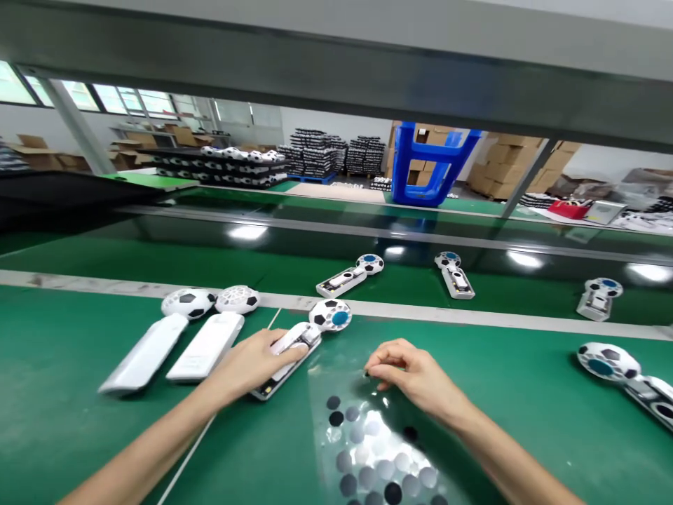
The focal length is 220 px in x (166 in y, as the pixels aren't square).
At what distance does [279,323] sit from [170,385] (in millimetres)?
146

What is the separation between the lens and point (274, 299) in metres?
0.43

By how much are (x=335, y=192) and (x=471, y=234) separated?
778mm

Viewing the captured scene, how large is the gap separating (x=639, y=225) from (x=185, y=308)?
2122 millimetres

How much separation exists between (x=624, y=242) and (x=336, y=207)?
1595mm

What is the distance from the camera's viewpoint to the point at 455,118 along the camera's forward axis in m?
0.70

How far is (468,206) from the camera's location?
1.15 m

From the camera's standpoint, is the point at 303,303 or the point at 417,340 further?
the point at 303,303

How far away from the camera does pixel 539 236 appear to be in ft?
4.14

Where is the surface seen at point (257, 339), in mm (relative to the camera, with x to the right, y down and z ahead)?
(-92, 139, 289)

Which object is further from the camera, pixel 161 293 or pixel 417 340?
pixel 161 293

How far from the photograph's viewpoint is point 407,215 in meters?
1.10

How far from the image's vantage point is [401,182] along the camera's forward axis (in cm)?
101.4

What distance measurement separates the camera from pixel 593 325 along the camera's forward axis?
1.129ft

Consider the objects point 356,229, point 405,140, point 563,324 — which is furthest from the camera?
point 405,140

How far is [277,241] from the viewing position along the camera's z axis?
2.10 meters

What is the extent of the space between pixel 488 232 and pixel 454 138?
2.174 feet

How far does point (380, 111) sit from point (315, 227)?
650 mm

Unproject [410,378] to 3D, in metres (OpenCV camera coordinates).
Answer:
(0.078, 0.175, 0.222)

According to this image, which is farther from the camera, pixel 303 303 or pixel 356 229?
pixel 356 229

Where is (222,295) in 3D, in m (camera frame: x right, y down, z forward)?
(-0.174, 0.089, 0.385)

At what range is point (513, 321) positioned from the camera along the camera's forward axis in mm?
359

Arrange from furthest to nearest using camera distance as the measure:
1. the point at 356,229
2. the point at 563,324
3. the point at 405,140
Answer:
the point at 405,140 → the point at 356,229 → the point at 563,324
